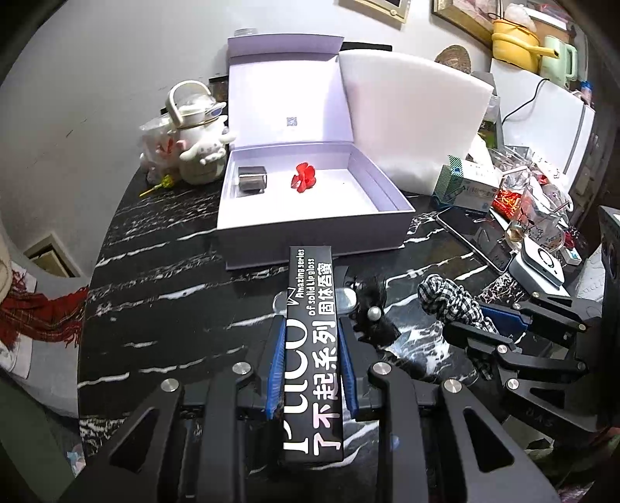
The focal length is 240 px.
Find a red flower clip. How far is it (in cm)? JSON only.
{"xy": [304, 177], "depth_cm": 36.0}
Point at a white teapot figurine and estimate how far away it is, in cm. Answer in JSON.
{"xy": [198, 146], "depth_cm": 31.6}
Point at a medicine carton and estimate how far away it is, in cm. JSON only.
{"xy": [465, 187], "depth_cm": 33.1}
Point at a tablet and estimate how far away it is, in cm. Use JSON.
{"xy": [477, 240], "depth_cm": 31.1}
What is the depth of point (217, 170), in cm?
37.5
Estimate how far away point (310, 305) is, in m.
0.12
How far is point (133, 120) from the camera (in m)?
0.41
